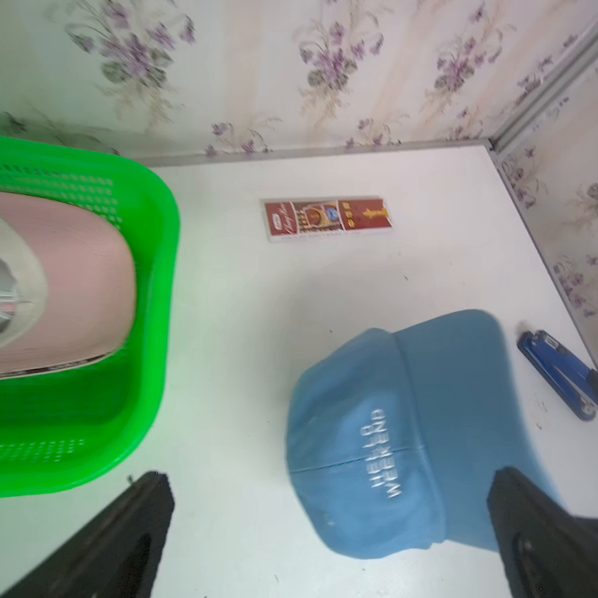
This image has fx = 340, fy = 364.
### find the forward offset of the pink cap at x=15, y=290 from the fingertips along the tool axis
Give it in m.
0.231

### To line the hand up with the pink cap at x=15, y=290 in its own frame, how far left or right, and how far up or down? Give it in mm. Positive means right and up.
-308, -55

